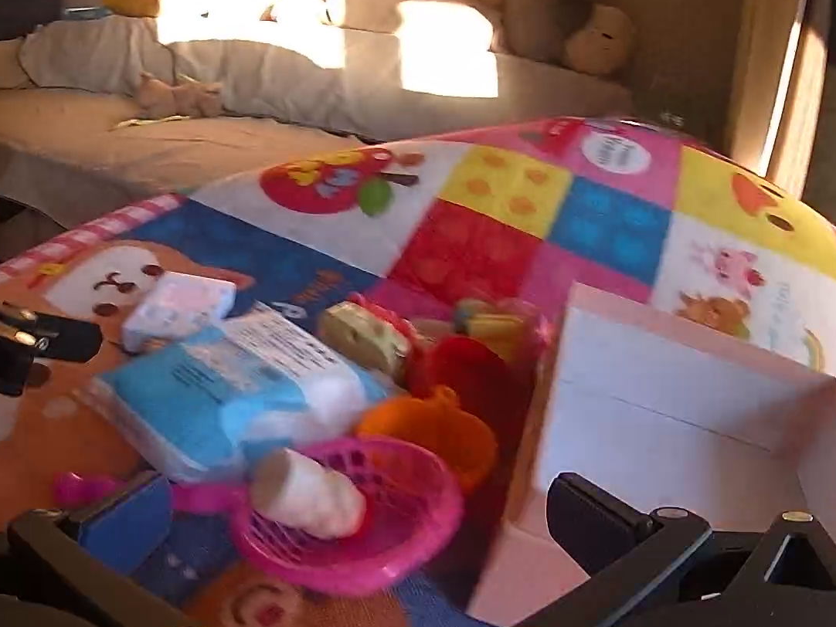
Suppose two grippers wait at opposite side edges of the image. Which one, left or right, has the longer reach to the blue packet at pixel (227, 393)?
Right.
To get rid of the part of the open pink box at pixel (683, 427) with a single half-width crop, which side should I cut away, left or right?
Right.
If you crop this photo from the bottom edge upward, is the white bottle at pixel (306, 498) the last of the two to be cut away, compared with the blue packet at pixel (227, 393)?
No.
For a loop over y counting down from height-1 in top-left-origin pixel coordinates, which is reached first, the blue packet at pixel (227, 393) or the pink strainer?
The pink strainer.
